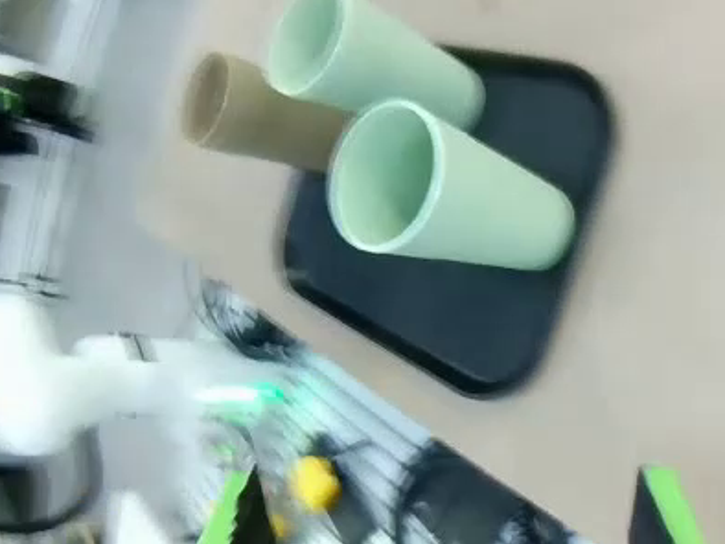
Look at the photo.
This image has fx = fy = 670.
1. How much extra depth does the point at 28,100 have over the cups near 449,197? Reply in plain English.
About 3.123 meters further away.
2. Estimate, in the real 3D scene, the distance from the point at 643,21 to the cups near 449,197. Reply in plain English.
My estimate is 0.227 meters.
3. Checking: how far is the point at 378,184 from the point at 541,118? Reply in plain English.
About 0.155 meters.
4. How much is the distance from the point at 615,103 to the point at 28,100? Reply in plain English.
About 3.810 meters.
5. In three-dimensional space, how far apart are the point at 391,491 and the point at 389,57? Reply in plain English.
Roughly 0.511 meters.
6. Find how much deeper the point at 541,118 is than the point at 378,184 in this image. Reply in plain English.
I'd say 0.067 meters.
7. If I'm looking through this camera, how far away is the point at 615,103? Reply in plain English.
Looks like 0.443 meters.
